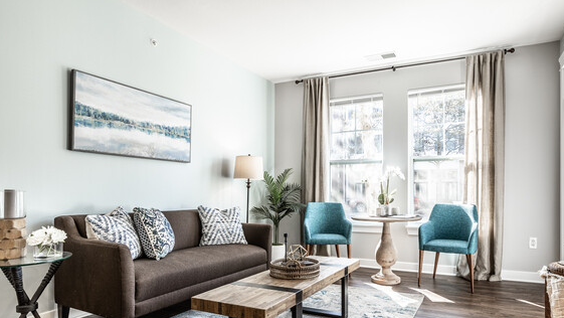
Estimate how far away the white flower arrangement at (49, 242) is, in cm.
212.9
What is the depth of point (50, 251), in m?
2.154
